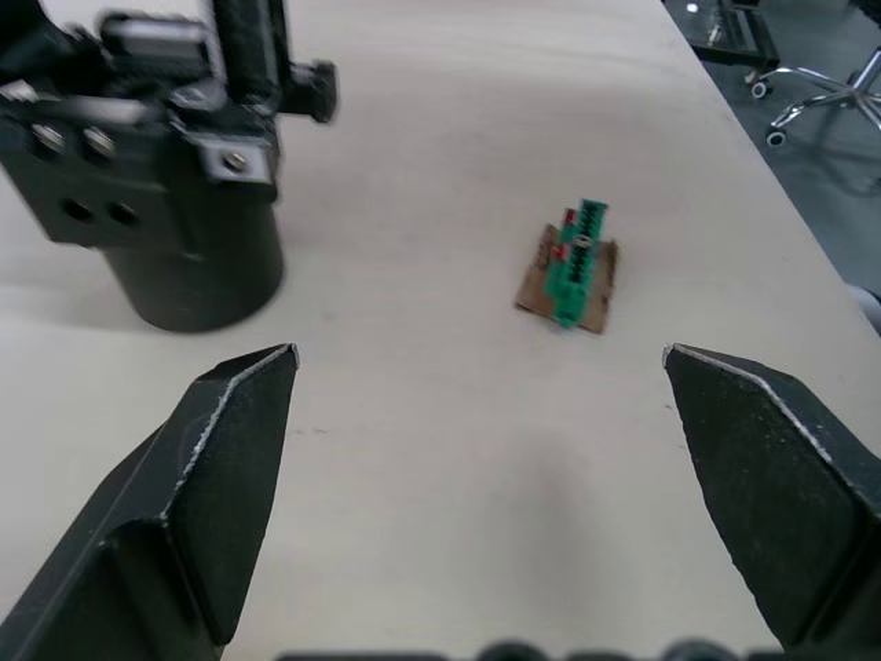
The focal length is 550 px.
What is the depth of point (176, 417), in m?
0.071
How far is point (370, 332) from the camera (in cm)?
15.8
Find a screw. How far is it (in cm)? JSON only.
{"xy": [47, 137], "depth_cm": 10.9}
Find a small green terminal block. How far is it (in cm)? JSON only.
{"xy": [567, 281], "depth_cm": 15.7}
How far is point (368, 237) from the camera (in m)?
0.185
